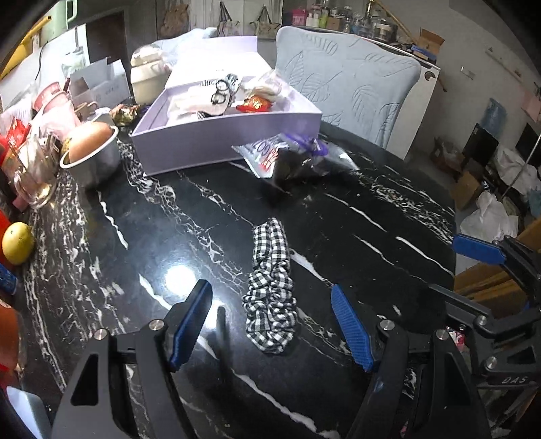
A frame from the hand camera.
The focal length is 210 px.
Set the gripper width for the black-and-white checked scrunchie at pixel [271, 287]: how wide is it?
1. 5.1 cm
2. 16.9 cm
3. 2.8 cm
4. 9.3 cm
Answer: 3
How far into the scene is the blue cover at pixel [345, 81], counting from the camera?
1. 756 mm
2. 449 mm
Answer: 2
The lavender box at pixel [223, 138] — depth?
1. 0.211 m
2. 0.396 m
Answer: 1
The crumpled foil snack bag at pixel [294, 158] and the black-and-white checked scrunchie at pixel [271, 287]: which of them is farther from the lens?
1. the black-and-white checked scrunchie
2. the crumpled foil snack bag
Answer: 2
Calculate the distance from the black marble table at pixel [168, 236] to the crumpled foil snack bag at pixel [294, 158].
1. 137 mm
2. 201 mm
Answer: 1
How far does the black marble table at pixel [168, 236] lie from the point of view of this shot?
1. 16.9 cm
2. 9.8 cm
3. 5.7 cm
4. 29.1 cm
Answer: 1
